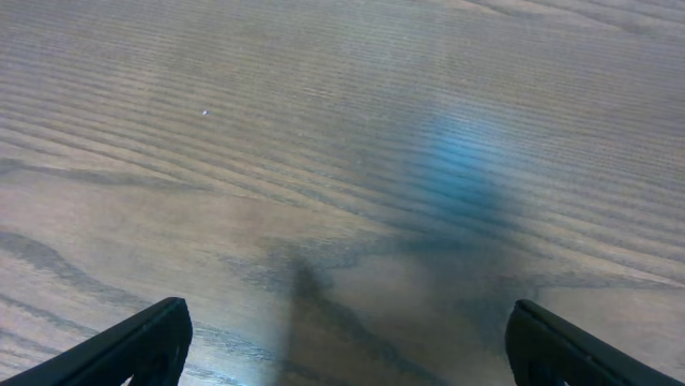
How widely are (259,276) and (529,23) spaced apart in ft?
0.82

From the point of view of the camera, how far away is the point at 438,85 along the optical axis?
0.733 feet

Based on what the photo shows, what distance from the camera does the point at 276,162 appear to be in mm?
201

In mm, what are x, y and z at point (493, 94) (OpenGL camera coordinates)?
(94, 63, -220)

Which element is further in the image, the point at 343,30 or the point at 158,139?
the point at 343,30

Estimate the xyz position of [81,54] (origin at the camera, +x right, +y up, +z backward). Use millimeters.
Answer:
(-184, 97, -240)

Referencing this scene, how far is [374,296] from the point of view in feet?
0.56

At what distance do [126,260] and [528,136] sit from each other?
235mm

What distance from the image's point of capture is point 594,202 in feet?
0.62

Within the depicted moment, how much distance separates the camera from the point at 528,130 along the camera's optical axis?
0.684ft

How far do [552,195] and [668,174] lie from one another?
70 millimetres

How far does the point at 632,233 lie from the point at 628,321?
46 millimetres

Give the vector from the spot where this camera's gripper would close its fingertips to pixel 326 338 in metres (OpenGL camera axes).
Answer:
(-0.008, -0.034, -0.067)

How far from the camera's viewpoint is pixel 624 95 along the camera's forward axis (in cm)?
21.8

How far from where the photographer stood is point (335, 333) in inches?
6.40

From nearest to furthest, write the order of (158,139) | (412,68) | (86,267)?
(86,267) < (158,139) < (412,68)

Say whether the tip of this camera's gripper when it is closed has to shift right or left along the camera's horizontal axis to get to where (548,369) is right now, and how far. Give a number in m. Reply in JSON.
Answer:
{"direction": "right", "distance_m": 0.048}

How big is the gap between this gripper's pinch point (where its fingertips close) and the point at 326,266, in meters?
0.08

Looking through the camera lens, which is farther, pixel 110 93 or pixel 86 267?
pixel 110 93

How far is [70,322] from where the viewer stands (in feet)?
0.55

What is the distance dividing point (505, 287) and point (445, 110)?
108mm

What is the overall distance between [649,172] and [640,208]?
0.03 metres

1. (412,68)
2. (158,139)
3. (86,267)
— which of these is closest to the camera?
(86,267)

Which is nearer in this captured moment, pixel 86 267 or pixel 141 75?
pixel 86 267

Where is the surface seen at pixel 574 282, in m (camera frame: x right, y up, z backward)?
(0.113, -0.044, -0.170)

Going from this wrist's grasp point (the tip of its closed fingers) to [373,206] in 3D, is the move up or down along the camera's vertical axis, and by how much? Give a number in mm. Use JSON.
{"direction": "up", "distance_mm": 27}

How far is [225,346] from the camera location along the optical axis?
0.529 ft
